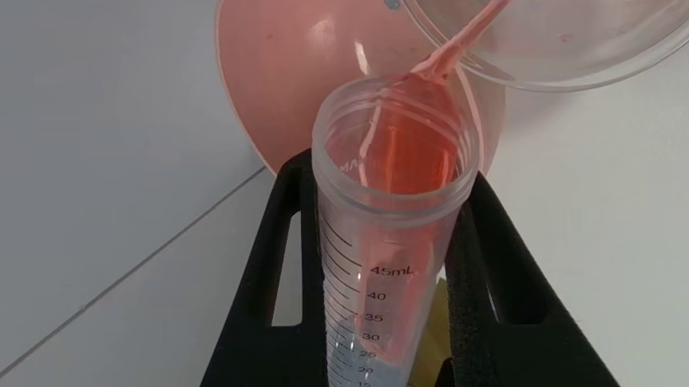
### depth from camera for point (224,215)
0.451m, roughly.

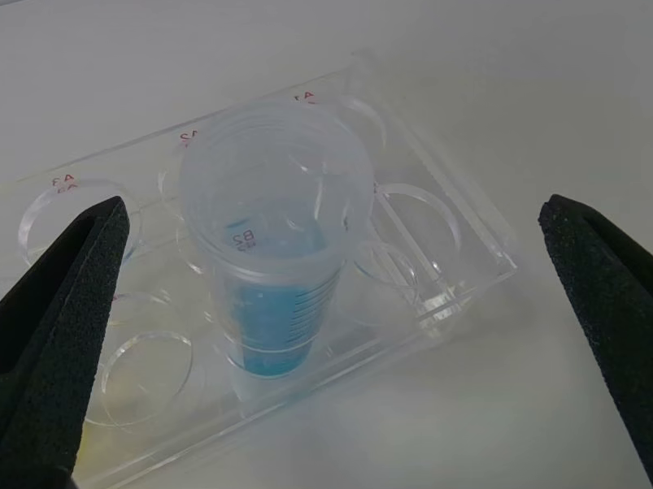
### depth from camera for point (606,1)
0.320m, roughly.

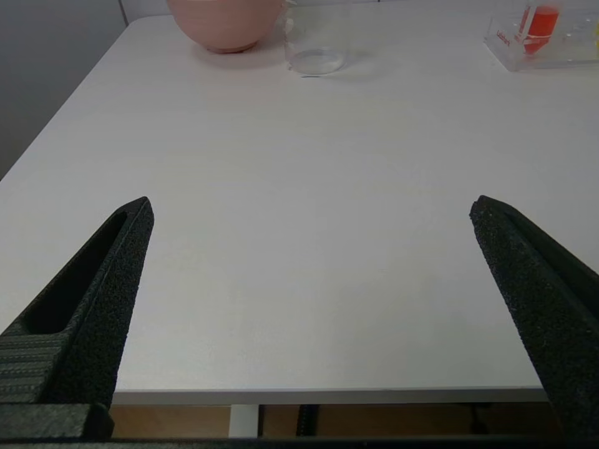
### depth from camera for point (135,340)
0.232m, roughly.

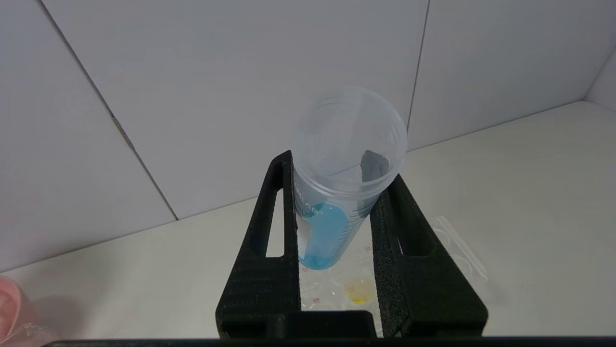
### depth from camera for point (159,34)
0.313m, roughly.

